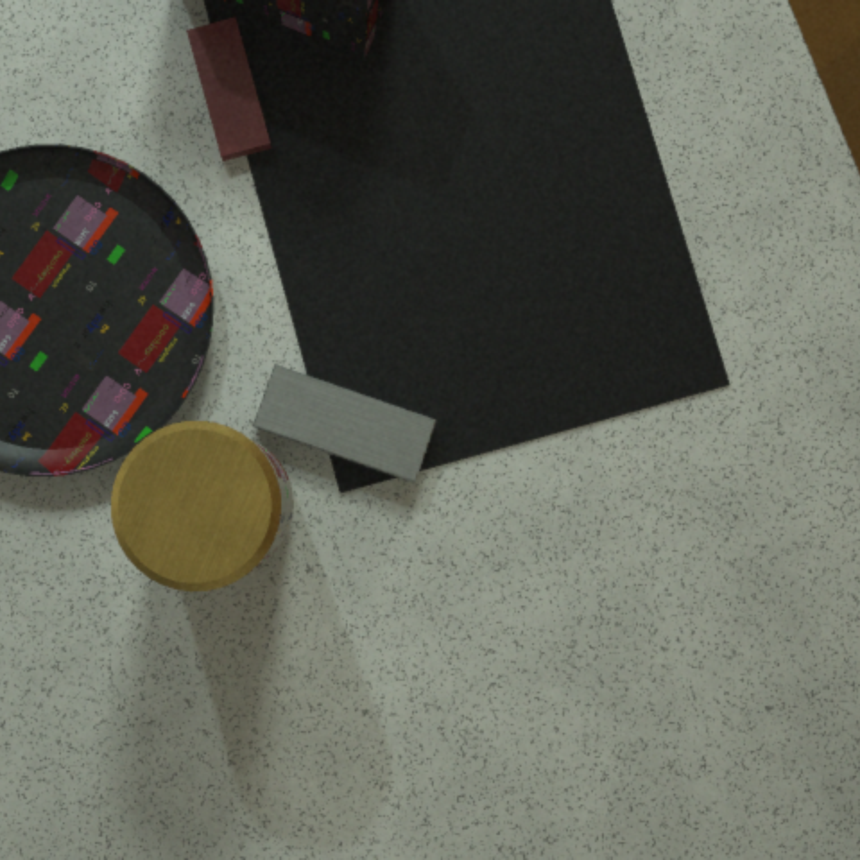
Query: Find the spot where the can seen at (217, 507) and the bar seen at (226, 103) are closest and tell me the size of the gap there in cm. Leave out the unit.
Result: 15.4
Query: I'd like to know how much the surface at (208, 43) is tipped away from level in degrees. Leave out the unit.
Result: 0
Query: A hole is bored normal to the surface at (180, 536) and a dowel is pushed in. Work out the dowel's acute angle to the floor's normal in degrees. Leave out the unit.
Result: 0
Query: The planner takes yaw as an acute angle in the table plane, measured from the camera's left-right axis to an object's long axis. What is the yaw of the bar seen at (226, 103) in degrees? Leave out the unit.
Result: 74
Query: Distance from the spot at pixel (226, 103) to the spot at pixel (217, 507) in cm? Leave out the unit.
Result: 24.4
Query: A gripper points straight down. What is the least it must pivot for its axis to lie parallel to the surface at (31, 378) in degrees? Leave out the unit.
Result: 90
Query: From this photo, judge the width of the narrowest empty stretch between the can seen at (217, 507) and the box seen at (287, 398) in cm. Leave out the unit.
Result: 0.7
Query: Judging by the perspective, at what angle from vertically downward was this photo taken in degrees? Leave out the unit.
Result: 7
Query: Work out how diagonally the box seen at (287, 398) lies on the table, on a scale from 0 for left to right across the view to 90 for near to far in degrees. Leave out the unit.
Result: 19
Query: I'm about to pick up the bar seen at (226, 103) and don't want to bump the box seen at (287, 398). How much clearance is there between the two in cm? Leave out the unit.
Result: 12.0
